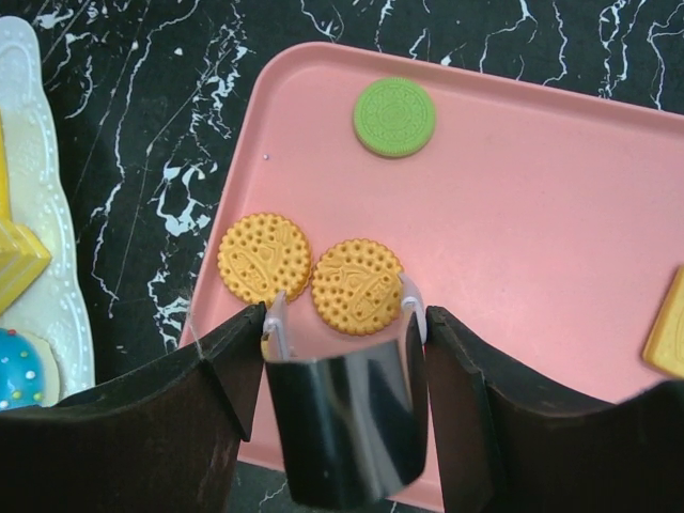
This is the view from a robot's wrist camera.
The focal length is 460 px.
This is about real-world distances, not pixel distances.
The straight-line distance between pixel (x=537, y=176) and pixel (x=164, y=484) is 0.230 m.
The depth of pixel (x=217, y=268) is 0.246 m.
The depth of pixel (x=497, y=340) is 0.231 m.
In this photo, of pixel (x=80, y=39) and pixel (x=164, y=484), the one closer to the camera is pixel (x=164, y=484).
